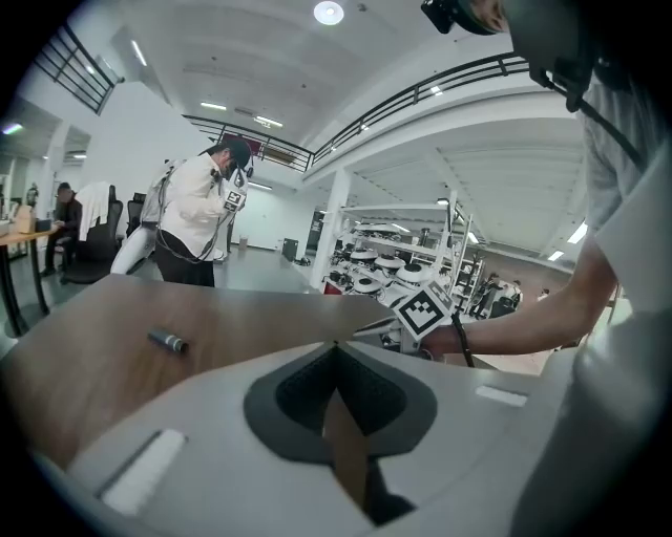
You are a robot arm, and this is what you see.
> distance from camera to the spot at column 216, row 329?
0.3 m.
> distance from camera to the spot at column 280, row 212?
5.3 m.
> distance from camera to the spot at column 275, row 343?
0.3 m.
> distance from camera to the spot at column 360, row 208?
2.2 m.
> distance from camera to the spot at column 445, row 186?
2.4 m.
> distance from camera to the spot at column 364, row 255?
2.1 m.
> Determine whether the spot at column 234, row 241 is located at a distance greater than 12 m from the camera. (yes/no)
No.
